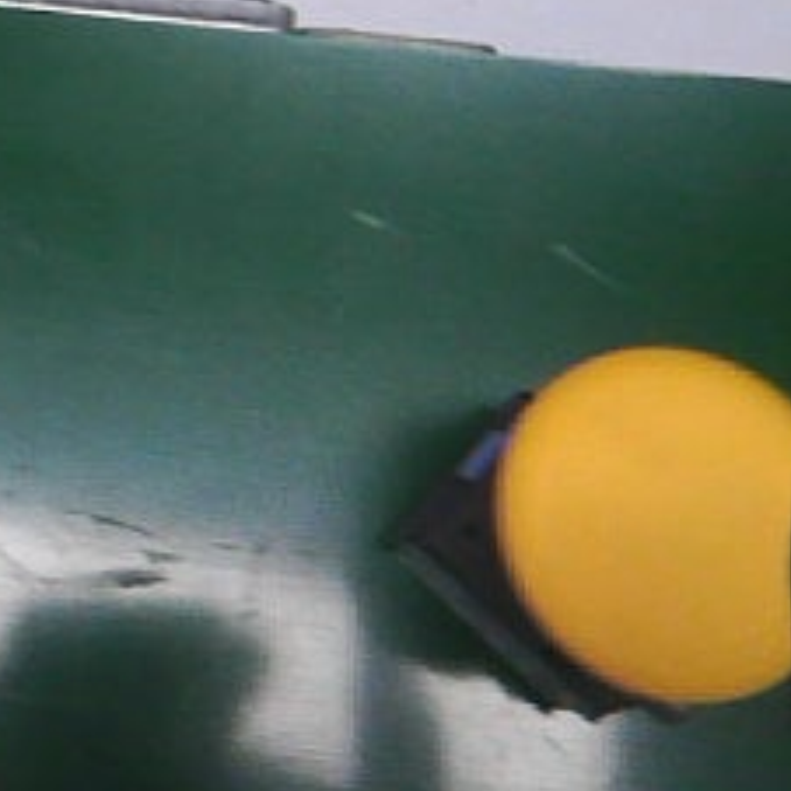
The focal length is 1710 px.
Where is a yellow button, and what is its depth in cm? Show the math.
Position in the image: (652, 463)
Edge pixels: (641, 693), (658, 347)
Size in pixels = sqrt((658 - 641)^2 + (693 - 347)^2) = 346 px
Real size: about 4.0 cm
Depth = focal length * real size / size in pixels = 1710 * 4.0 / 346 = 19.8 cm
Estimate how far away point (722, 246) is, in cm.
26.9
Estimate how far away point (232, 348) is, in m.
0.265
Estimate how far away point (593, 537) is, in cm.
19.9
